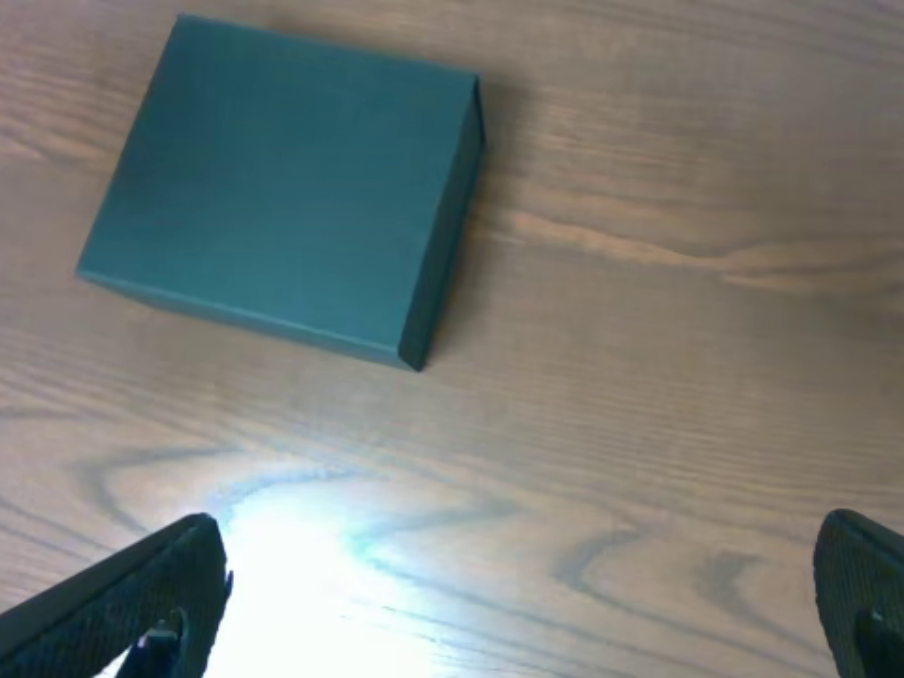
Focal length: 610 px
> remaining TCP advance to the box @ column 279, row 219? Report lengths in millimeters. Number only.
283
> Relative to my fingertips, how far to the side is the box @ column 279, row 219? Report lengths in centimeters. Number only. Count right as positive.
-13.8
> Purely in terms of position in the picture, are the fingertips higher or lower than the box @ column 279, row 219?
lower
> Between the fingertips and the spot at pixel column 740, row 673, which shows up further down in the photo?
the spot at pixel column 740, row 673
